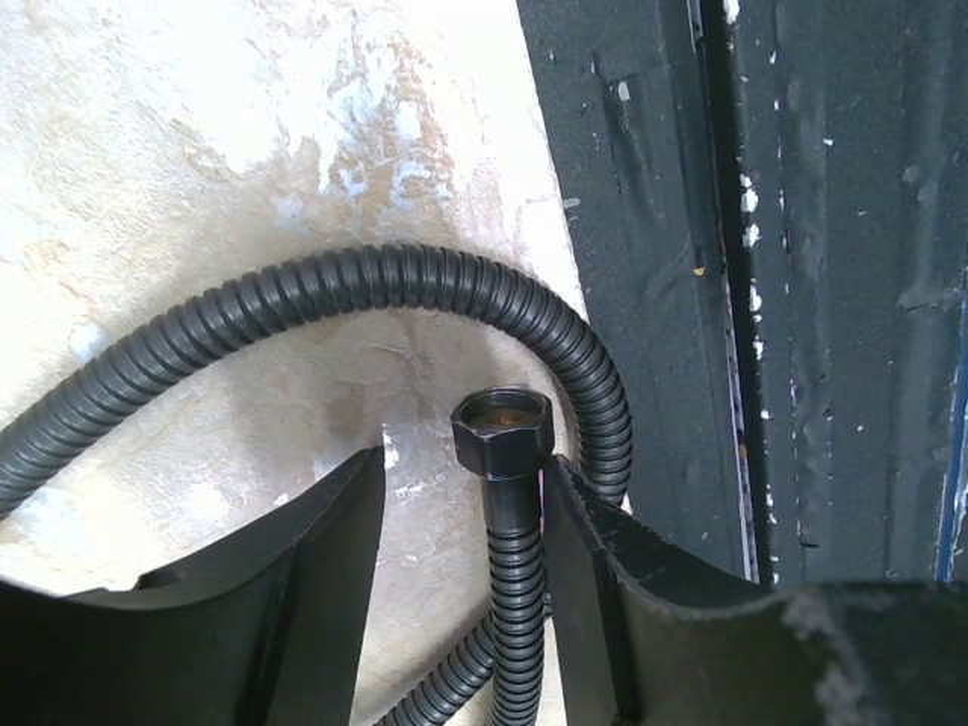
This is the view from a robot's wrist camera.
the hose end nut width across: 2.3 cm
the hose end nut distance to camera: 13.5 cm
